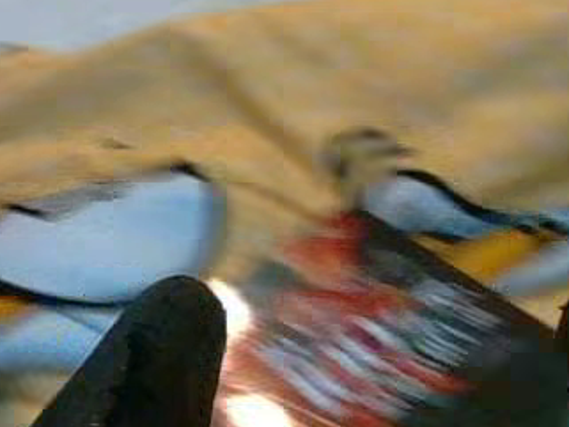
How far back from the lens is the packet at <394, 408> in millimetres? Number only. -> 255
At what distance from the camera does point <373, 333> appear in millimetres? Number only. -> 280
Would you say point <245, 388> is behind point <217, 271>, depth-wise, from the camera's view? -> No
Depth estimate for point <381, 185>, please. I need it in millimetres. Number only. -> 340
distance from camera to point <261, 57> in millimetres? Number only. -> 393
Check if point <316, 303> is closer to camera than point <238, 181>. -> Yes
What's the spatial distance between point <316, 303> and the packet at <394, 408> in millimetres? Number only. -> 58
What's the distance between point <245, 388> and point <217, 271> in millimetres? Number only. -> 64
